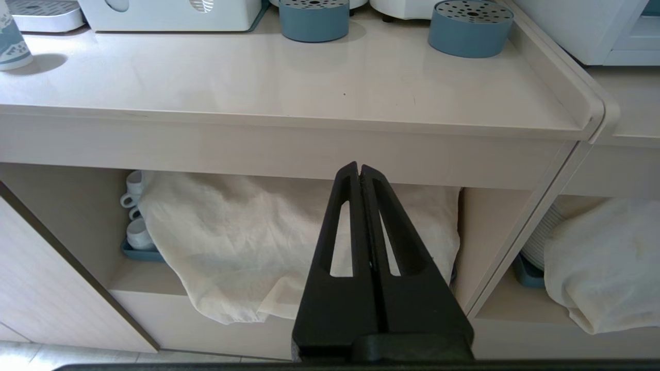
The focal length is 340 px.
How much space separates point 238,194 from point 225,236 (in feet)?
0.319

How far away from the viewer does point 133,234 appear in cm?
78.7

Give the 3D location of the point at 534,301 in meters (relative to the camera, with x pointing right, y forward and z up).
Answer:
(0.455, 0.747, -0.254)

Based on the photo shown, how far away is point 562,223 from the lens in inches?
25.96

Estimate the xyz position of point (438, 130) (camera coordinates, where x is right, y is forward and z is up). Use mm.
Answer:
(123, 386, 66)

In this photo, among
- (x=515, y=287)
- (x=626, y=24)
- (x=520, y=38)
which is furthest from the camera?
(x=515, y=287)

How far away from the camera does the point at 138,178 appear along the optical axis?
778 mm

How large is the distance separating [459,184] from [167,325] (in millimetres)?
825

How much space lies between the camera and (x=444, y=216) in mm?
696

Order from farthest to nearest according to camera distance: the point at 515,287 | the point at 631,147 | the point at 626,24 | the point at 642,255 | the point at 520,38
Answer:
the point at 515,287 > the point at 642,255 > the point at 520,38 > the point at 626,24 > the point at 631,147

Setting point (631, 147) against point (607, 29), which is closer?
point (631, 147)

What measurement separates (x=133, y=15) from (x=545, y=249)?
88.9cm

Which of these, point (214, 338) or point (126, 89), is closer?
point (126, 89)

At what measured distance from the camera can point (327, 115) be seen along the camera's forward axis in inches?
15.47

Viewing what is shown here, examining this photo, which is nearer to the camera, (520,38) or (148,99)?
(148,99)

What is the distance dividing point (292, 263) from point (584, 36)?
633mm

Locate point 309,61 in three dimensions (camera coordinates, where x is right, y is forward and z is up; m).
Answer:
(-0.032, 0.499, 0.188)

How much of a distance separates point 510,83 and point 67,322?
1162mm

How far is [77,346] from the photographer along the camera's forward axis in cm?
104.6

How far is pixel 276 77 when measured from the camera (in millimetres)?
463

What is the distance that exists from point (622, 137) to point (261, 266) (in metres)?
0.663

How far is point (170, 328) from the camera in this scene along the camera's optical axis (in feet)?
2.934

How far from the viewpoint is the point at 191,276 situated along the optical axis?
0.744 metres
